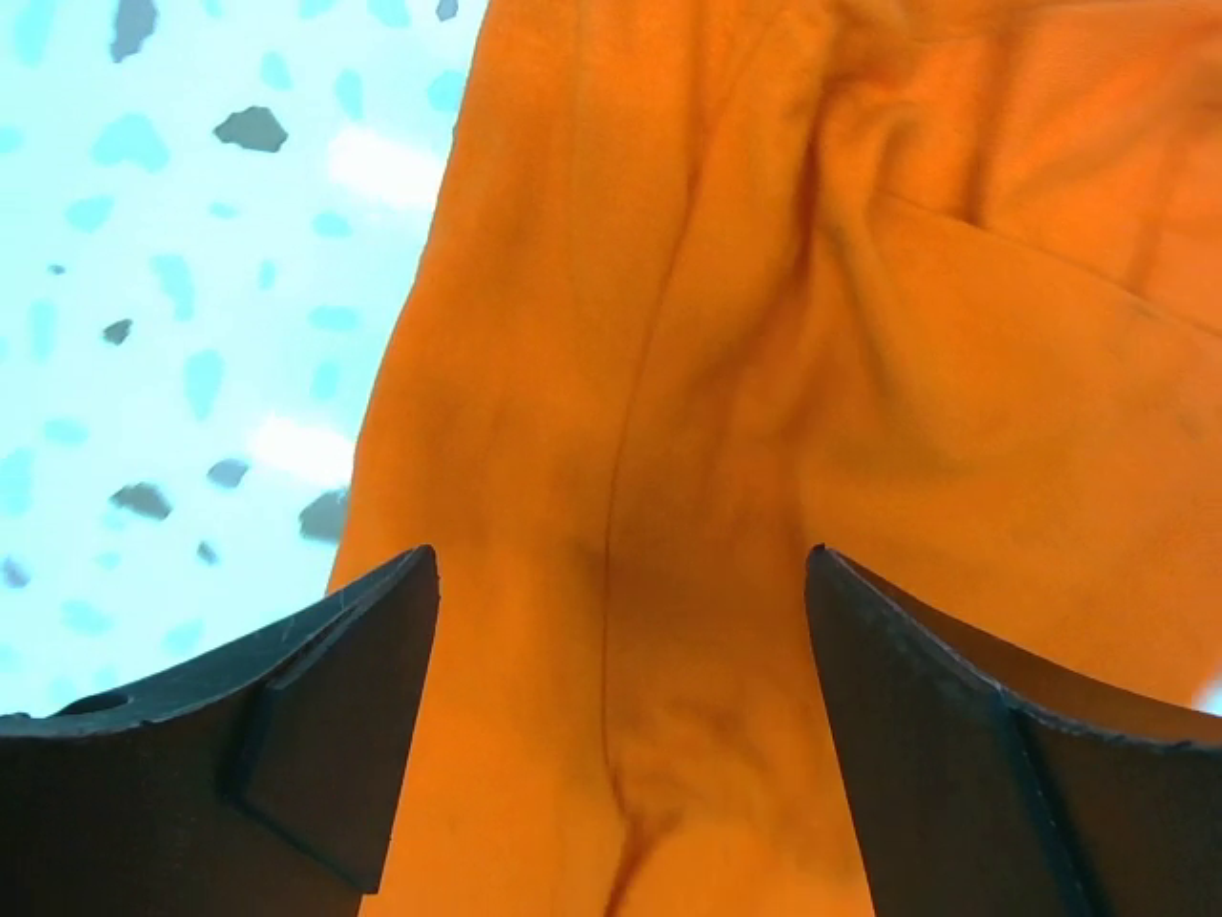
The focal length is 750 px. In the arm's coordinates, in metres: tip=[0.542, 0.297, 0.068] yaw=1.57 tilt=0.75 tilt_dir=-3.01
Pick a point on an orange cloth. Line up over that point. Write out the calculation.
Orange cloth: pixel (791, 276)
Where the gripper would land: (637, 525)
Error right in the image ≈ 0.035 m
Error up in the image ≈ 0.058 m
Image right, in the arm's axes = (cos(yaw), sin(yaw)) = (cos(1.57), sin(1.57)) = (0.001, 1.000)
Image up, in the arm's axes = (-sin(yaw), cos(yaw)) = (-1.000, 0.001)
Move = error right × image right + error up × image up = 0.035 × (0.001, 1.000) + 0.058 × (-1.000, 0.001) = (-0.058, 0.035) m
Target = tip + move = (0.542, 0.297) + (-0.058, 0.035) = (0.484, 0.332) m
Length of the move = √((-0.058)² + 0.035²) = 0.068 m
Lined up to begin with (within 0.02 m)? 0.068 ≥ 0.02, so no
